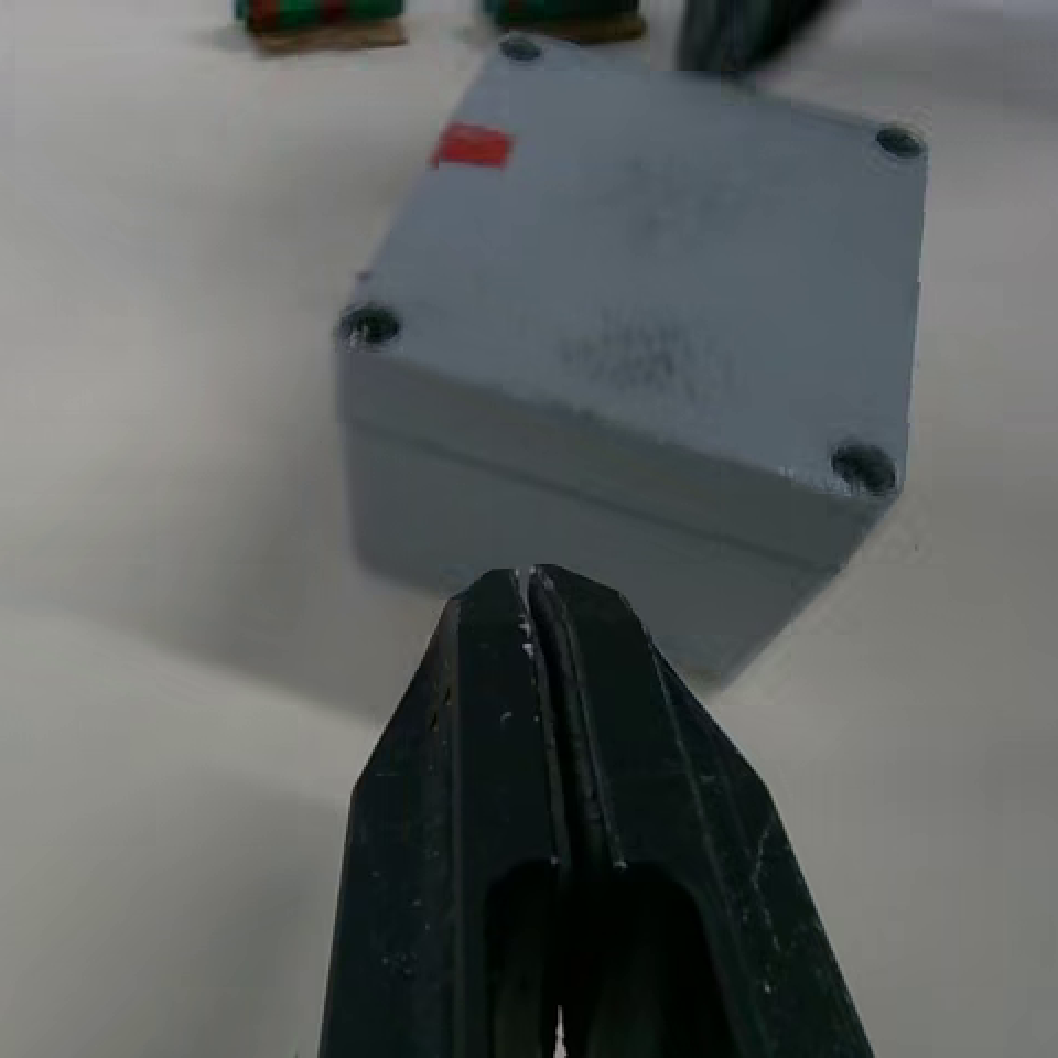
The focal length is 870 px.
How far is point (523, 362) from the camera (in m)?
0.11
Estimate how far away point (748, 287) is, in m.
0.12
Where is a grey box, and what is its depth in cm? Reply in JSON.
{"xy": [627, 331], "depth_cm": 11.1}
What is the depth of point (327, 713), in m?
0.14
